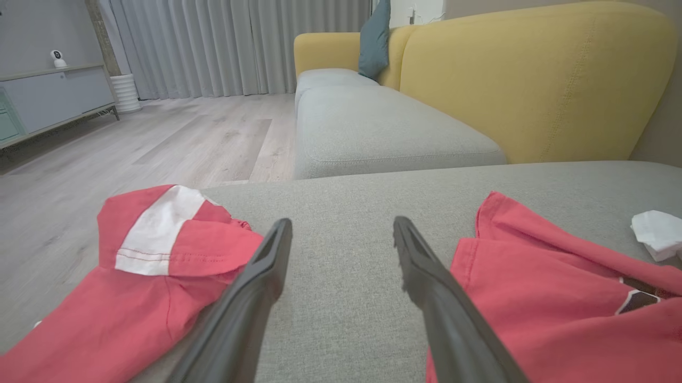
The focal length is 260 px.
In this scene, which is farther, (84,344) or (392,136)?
(392,136)

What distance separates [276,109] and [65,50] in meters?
1.92

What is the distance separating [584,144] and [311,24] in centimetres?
347.4

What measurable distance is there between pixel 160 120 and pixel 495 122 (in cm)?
273.4

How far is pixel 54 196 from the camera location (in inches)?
46.32

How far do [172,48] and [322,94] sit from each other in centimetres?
307.3

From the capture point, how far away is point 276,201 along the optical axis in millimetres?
389

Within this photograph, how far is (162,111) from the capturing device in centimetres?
269.3

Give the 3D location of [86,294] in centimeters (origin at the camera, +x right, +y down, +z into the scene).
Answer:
(-22.8, 8.2, 22.2)

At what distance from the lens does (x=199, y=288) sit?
0.695 ft

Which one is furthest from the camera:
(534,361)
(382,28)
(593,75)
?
(382,28)

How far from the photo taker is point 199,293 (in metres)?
0.21

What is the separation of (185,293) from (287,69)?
12.335 ft

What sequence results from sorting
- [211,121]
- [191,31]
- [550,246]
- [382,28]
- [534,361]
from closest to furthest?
[534,361], [550,246], [382,28], [211,121], [191,31]

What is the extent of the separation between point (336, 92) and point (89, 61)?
111.54 inches

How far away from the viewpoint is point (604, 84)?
0.55 m

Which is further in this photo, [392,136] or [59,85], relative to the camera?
[59,85]

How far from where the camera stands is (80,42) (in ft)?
7.54

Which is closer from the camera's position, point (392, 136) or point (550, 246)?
point (550, 246)

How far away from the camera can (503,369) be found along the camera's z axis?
0.05m

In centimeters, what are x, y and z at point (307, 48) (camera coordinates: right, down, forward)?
(-33.4, -152.6, 253.5)

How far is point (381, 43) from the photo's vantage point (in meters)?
1.67

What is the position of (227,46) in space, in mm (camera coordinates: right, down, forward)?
(-1410, -1963, 3178)
